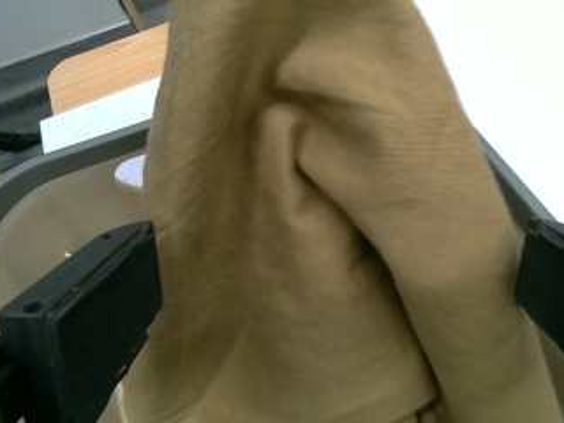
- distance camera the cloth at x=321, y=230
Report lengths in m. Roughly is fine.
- Estimated at 0.10m.
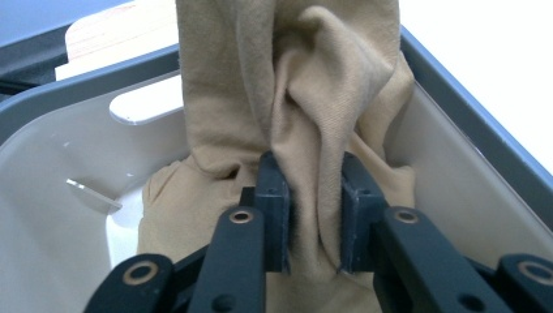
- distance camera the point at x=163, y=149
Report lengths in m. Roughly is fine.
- Estimated at 0.18m.
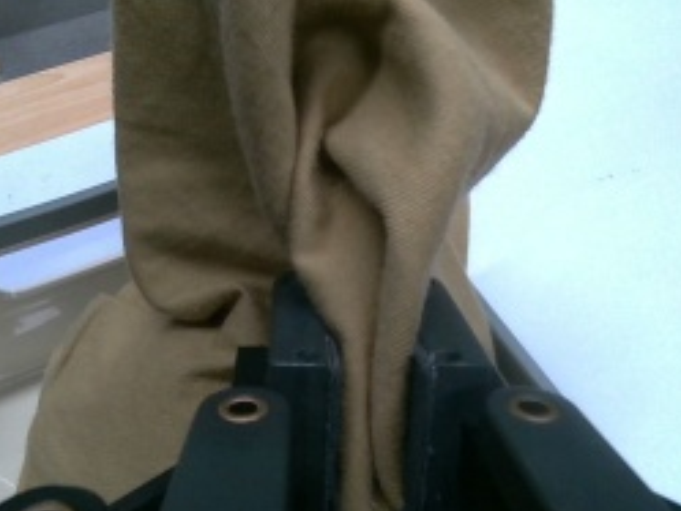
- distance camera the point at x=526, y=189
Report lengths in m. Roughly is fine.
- Estimated at 0.34m.
